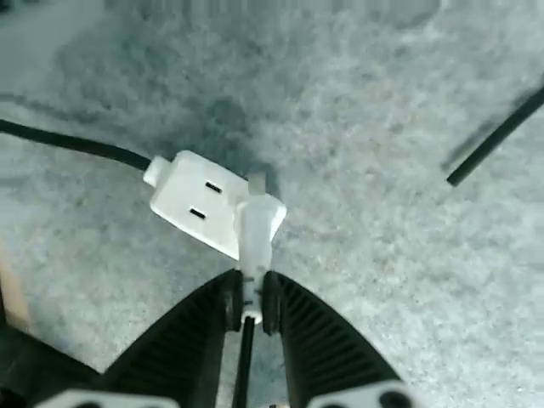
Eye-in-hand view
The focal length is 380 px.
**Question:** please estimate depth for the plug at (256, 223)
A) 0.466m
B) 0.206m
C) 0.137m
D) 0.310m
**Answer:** C) 0.137m

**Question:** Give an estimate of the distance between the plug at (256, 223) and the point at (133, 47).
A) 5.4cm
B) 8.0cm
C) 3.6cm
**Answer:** B) 8.0cm

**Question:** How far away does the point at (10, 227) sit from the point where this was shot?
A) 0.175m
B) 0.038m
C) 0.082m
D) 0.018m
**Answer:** A) 0.175m

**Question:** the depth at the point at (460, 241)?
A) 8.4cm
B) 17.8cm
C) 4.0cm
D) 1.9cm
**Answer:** B) 17.8cm

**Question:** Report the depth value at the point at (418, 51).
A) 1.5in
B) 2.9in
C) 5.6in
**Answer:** C) 5.6in

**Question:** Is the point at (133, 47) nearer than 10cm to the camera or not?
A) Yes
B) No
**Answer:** B) No

